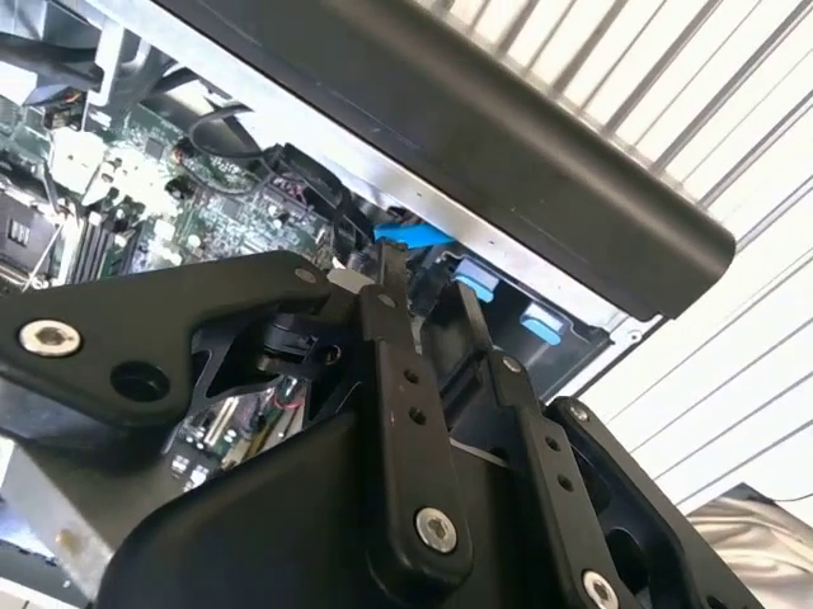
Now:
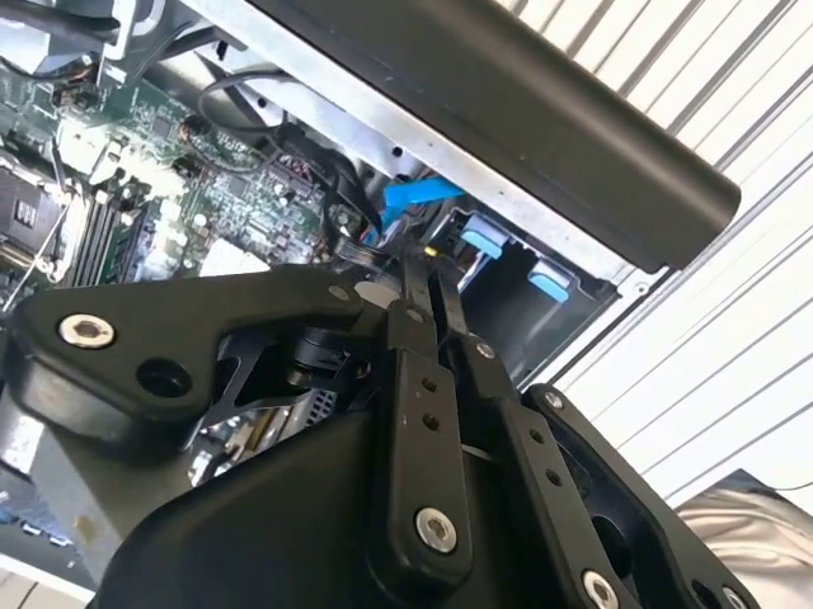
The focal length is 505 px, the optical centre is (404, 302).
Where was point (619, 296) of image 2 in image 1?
[611, 342]
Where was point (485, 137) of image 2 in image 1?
[475, 188]
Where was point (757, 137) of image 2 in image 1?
[756, 161]
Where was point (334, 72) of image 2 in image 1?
[321, 123]
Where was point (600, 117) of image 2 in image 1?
[592, 168]
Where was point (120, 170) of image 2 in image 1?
[113, 190]
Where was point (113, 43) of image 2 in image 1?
[97, 90]
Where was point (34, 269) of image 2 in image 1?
[29, 287]
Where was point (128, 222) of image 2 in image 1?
[122, 243]
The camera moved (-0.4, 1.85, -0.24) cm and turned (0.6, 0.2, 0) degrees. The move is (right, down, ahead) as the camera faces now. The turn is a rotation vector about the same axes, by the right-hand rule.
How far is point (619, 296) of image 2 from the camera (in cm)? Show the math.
Match in image 1: (611, 342)
Lens distortion: small
With the camera's turn undone = (611, 342) rotated by (-0.6, -0.2, 0) degrees = (609, 347)
Parallax in y = 347 - 296 = 51 px
Pixels from centre = 347 - 302 = 45 px
Depth = (focal length * move down - pixels from centre * move ahead) / parallax = (505 * 1.85 - 45 * (-0.24)) / 51 = (934.25 - (-10.8)) / 51 = 945.05 / 51 = 18.5 cm
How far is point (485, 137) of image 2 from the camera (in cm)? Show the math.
Match in image 1: (475, 188)
Lens distortion: small
With the camera's turn undone = (475, 188) rotated by (-0.6, -0.2, 0) degrees = (473, 194)
Parallax in y = 194 - 137 = 57 px
Pixels from centre = 194 - 302 = -108 px
Depth = (focal length * move down - pixels from centre * move ahead) / parallax = (505 * 1.85 - (-108) * (-0.24)) / 57 = (934.25 - 25.92) / 57 = 908.33 / 57 = 15.9 cm
